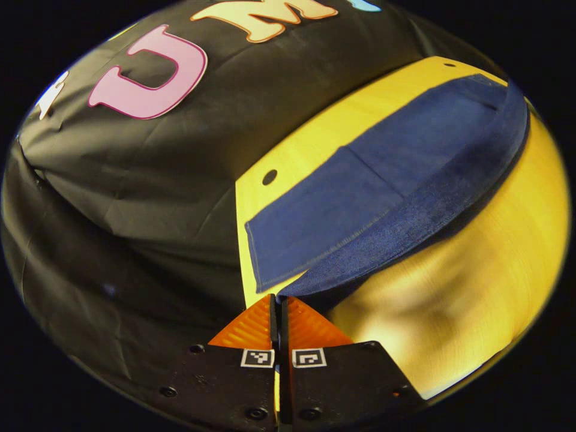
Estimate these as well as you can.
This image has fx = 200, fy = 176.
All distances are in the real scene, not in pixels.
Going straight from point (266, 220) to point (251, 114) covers 399 mm.
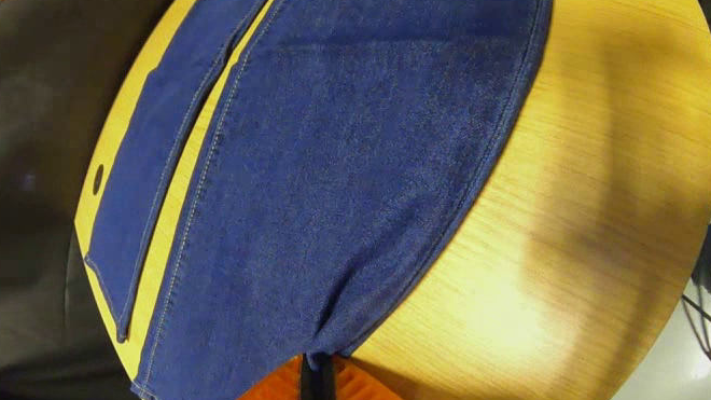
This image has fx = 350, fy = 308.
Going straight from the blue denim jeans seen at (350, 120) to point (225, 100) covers 126 mm.
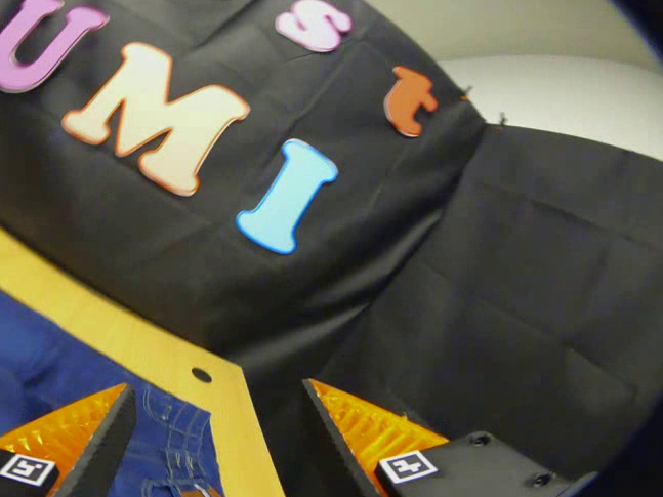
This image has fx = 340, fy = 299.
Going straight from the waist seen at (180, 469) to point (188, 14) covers 1050 mm.
